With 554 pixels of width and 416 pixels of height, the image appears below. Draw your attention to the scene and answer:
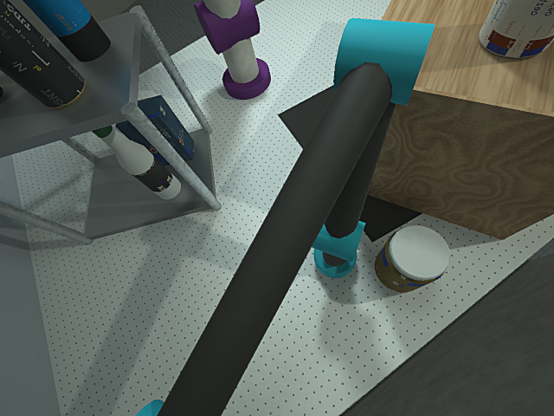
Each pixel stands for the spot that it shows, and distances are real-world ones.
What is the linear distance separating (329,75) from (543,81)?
0.533 metres

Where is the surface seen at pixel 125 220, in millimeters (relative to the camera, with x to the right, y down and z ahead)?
(-368, 31, 638)

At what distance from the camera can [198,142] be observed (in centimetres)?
70.2

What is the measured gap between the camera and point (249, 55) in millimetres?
683

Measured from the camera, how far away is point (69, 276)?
62.0 centimetres

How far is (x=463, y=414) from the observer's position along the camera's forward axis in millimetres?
606

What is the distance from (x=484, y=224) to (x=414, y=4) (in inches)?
15.00

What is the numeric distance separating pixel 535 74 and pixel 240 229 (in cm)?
51.9

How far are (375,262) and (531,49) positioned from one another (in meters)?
0.364

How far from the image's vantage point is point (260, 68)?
756mm

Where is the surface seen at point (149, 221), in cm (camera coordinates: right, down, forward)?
(-30.5, 3.2, 62.7)

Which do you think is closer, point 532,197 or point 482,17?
point 482,17

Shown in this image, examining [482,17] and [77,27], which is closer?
[482,17]

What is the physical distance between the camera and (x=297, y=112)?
2.327 feet

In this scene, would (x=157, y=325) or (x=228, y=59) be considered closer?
(x=157, y=325)

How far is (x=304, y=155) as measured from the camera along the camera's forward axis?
8.68 inches

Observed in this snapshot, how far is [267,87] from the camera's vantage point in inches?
29.94
